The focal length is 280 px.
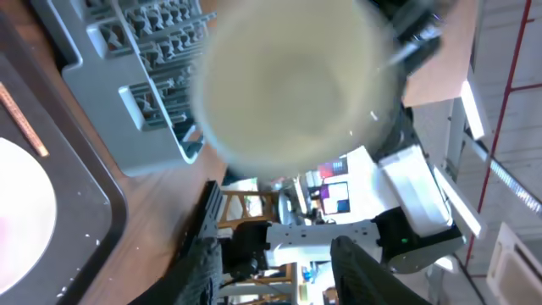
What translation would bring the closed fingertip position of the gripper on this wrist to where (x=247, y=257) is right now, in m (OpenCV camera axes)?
(-0.042, 0.144, 0.371)

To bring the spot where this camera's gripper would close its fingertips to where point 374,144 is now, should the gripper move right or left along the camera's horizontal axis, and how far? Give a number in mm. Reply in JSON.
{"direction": "right", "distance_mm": 124}

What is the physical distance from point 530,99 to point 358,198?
213.6 centimetres

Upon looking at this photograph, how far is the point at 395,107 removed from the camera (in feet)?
1.01

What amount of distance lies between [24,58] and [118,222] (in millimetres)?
214

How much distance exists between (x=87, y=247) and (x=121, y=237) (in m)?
0.04

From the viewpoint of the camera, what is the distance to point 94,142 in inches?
13.96

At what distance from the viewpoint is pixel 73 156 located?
318 mm

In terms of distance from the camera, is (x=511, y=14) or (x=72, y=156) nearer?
(x=72, y=156)

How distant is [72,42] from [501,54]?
3.66 metres

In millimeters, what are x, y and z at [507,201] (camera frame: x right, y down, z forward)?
(2996, 615, 3475)

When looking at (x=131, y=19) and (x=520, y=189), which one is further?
(x=520, y=189)

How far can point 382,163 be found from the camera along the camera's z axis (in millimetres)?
351

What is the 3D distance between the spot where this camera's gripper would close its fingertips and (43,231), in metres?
0.23

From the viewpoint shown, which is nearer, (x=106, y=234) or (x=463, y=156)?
(x=106, y=234)

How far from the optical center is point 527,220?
3.55 meters

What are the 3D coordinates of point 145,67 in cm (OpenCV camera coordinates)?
(-14.8, -9.9, 31.7)

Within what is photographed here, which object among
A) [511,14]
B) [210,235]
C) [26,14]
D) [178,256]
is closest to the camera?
[26,14]

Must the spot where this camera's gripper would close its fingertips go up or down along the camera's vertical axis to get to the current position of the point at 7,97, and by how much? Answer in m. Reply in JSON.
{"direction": "up", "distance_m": 0.086}

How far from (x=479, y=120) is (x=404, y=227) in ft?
10.61

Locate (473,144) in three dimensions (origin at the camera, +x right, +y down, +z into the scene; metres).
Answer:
(2.403, -0.103, 3.262)

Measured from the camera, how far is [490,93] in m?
2.97

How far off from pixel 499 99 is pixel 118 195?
381.4 cm

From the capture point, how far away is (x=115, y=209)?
1.201 ft

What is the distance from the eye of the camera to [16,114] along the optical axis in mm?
260

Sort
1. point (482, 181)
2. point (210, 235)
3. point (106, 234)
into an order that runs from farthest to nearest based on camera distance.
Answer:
point (482, 181), point (210, 235), point (106, 234)

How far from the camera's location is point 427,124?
11.111 ft
